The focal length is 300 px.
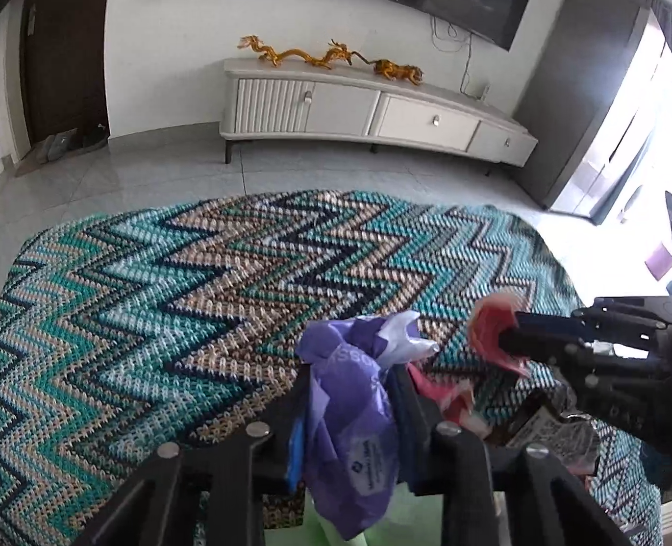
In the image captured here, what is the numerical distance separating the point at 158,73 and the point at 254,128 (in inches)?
22.81

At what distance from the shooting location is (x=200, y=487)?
0.195 feet

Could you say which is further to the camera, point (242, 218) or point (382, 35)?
point (382, 35)

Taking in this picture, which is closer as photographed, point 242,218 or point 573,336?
point 573,336

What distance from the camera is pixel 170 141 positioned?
1.19m

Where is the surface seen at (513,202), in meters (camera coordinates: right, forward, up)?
(1.040, 1.529, 0.435)

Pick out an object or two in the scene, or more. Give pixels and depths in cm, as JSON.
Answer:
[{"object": "crumpled purple plastic bag", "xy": [353, 434], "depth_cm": 8.5}, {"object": "white low TV cabinet", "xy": [372, 106], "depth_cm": 114.6}, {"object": "zigzag rug", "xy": [186, 307], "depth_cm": 16.9}]

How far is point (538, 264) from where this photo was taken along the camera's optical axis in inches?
10.89

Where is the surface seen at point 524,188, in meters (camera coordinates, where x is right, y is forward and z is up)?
(1.279, 1.717, 0.605)

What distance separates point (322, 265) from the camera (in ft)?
0.70

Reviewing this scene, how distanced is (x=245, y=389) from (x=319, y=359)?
56mm

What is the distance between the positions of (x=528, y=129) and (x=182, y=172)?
2.07m

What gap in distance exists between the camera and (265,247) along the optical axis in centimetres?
21.2

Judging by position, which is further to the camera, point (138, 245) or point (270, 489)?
point (138, 245)

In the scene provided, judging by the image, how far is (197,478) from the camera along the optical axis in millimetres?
59

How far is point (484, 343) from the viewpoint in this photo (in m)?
0.17

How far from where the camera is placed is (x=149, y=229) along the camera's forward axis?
0.657 feet

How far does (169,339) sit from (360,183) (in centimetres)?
116.9
